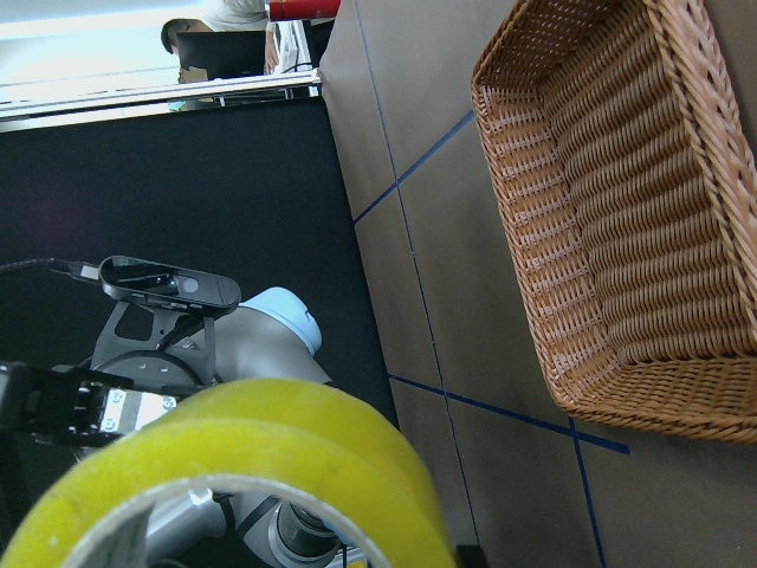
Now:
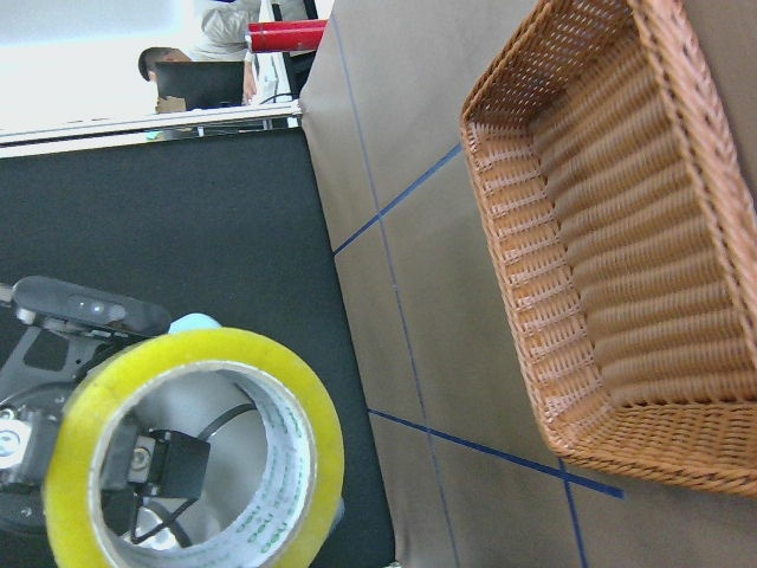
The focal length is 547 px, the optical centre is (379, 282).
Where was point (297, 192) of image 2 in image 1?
[317, 161]
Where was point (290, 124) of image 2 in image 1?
[310, 93]
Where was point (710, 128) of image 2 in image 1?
[712, 86]
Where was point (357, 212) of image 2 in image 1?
[376, 180]
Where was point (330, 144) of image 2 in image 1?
[349, 112]
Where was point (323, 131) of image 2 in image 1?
[342, 100]
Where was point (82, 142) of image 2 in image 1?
[106, 113]
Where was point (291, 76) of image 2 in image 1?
[311, 45]
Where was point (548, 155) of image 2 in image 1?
[558, 118]
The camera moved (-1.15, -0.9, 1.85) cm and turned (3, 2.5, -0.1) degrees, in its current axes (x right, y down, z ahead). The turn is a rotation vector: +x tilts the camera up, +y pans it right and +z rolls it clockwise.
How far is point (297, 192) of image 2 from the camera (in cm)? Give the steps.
Same point in image 1: (317, 161)
Lens distortion: small
Without the rotation = (317, 161) rotated by (-3, -2.5, 0.1) degrees = (294, 190)
Disparity in x = 294 − 297 = -3 px, too small to triangulate
Depth by eye ≈ 141.2 cm
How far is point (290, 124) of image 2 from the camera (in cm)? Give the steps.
Same point in image 1: (310, 93)
Lens distortion: small
Without the rotation = (310, 93) rotated by (-3, -2.5, 0.1) degrees = (287, 123)
Disparity in x = 287 − 290 = -3 px, too small to triangulate
Depth by eye ≈ 142.3 cm
